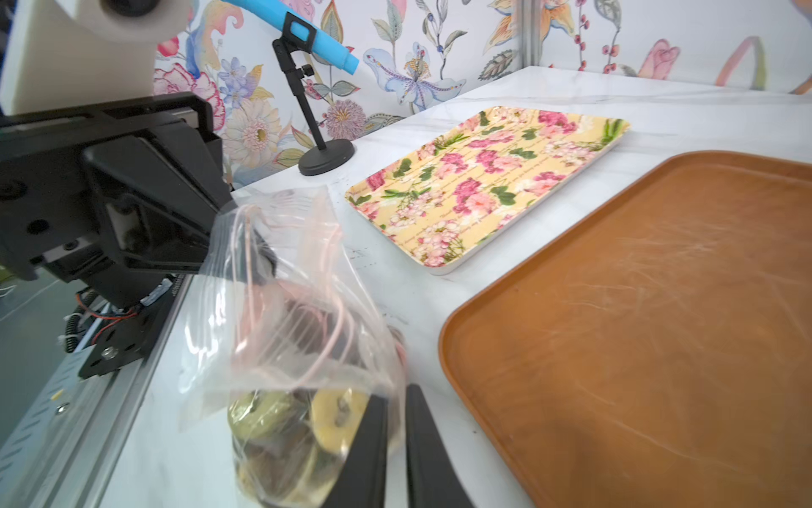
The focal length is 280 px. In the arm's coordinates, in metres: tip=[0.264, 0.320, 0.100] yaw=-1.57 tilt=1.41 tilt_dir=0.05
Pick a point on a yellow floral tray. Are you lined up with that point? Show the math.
Yellow floral tray: at (441, 200)
Going straight down, the gripper lands at: (440, 490)
Offset right in the picture ≈ 0.031 m
Offset up in the picture ≈ 0.249 m
Picture right, in the arm's axes = (cos(yaw), sin(yaw)) = (cos(-1.57), sin(-1.57)) = (0.001, -1.000)
Picture up, in the arm's axes = (-sin(yaw), cos(yaw)) = (1.000, 0.001)
Move = offset right × picture right + offset up × picture up = 0.031 × (0.001, -1.000) + 0.249 × (1.000, 0.001) = (0.249, -0.031) m
Target = tip + move = (0.264, 0.320) + (0.249, -0.031) = (0.513, 0.289) m
Length of the move = √(0.249² + (-0.031)²) = 0.251 m
Lined up (within 0.02 m)? 0.251 ≥ 0.02, so no
